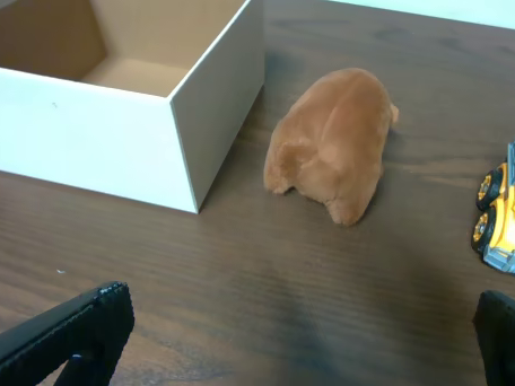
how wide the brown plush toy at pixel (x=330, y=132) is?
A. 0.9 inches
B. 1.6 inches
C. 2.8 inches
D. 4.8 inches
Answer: C. 2.8 inches
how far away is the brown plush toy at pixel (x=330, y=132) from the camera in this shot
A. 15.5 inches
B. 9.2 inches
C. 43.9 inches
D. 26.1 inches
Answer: B. 9.2 inches
